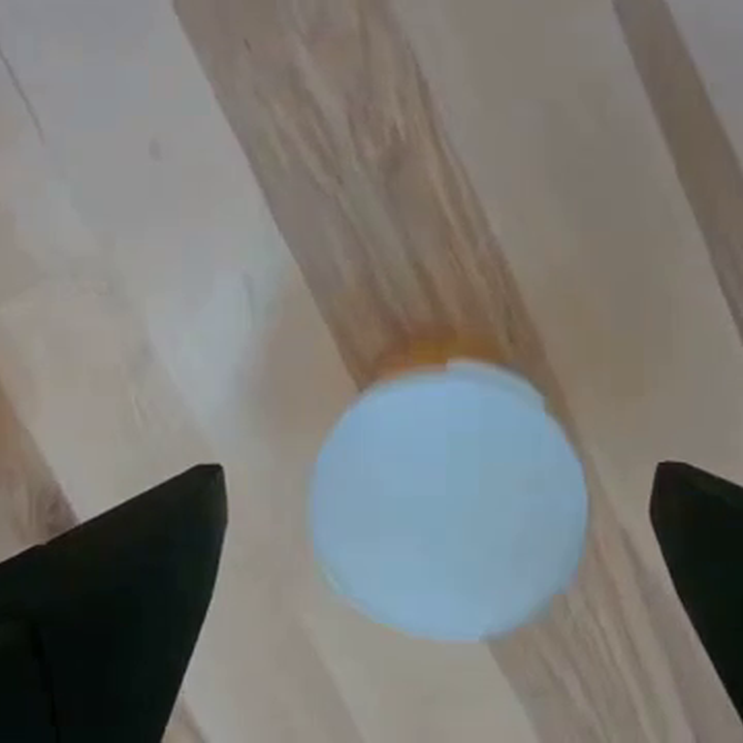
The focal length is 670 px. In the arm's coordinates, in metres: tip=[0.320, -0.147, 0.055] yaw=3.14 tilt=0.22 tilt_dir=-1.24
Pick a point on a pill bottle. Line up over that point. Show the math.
Pill bottle: pixel (446, 496)
Where the gripper would land: (446, 493)
Offset right in the image ≈ 0.000 m
Offset up in the image ≈ 0.001 m
Image right, in the arm's axes = (cos(yaw), sin(yaw)) = (cos(3.14), sin(3.14)) = (-1.000, 0.002)
Image up, in the arm's axes = (-sin(yaw), cos(yaw)) = (-0.002, -1.000)
Move = offset right × image right + offset up × image up = 0.000 × (-1.000, 0.002) + 0.001 × (-0.002, -1.000) = (0.000, -0.001) m
New position = tip + move = (0.320, -0.147) + (0.000, -0.001) = (0.320, -0.148) m
Length of the move = √(0.000² + (-0.001)²) = 0.001 m
Lined up to begin with (within 0.02 m)? 0.001 < 0.02, so yes
